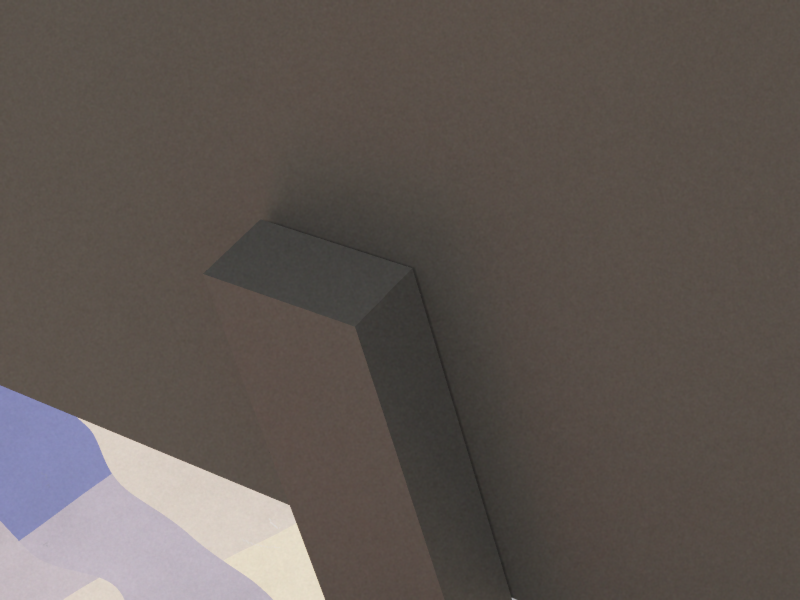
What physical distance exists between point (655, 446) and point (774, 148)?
0.410 ft

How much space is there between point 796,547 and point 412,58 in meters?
0.159

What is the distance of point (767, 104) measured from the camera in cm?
50.6

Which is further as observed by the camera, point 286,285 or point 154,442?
point 154,442

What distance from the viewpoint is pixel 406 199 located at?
24.16 inches

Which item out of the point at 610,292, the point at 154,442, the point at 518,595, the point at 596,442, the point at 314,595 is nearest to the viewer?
the point at 610,292

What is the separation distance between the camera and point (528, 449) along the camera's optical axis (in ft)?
2.149

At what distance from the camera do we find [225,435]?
0.765 metres

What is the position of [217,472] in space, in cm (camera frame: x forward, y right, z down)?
(78.6, -6.0, 5.7)

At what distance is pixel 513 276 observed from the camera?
606 millimetres

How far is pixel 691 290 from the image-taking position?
56.3 centimetres

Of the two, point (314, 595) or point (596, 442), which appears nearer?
point (596, 442)

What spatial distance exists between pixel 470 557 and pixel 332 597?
0.060m

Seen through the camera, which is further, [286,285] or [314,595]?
[314,595]

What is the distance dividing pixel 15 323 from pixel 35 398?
0.131 ft

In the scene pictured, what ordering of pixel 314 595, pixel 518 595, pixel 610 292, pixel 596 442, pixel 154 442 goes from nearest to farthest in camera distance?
pixel 610 292
pixel 596 442
pixel 518 595
pixel 154 442
pixel 314 595

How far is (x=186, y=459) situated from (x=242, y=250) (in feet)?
0.519

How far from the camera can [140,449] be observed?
1.036 metres

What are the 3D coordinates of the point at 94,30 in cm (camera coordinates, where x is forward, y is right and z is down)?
(65.6, -8.4, -7.4)

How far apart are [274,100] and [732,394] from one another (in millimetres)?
143

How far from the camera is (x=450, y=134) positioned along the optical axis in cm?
58.4

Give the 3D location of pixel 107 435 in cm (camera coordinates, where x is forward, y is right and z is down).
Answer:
(104.8, -12.9, 6.0)

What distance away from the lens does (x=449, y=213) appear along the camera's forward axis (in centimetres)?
60.6
